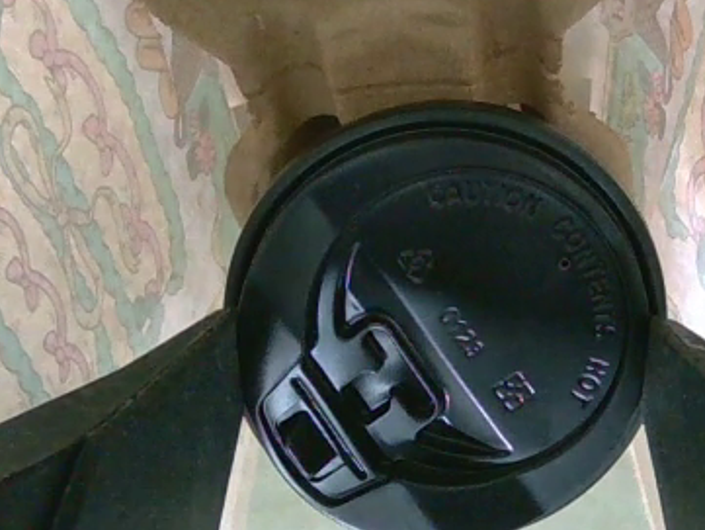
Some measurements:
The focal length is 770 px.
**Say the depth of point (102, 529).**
The depth is 3.6in.

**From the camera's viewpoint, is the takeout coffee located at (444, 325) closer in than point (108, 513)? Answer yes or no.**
no

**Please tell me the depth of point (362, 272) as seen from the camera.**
It's roughly 5.8in from the lens.

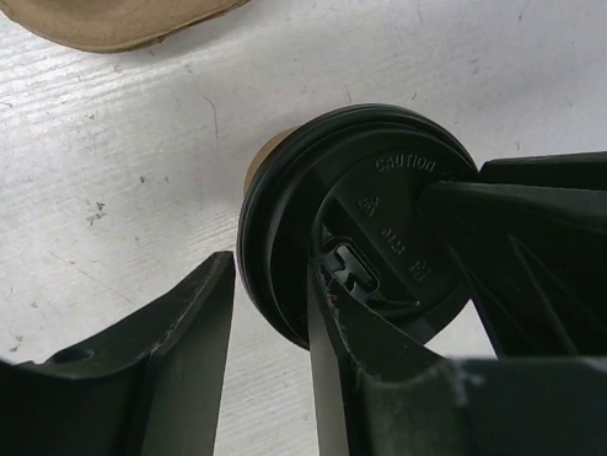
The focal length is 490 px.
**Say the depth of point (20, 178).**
The depth is 8.4in.

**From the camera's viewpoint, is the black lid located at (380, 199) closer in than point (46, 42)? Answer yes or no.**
yes

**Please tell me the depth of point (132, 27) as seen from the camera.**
It's roughly 5.7in from the lens.

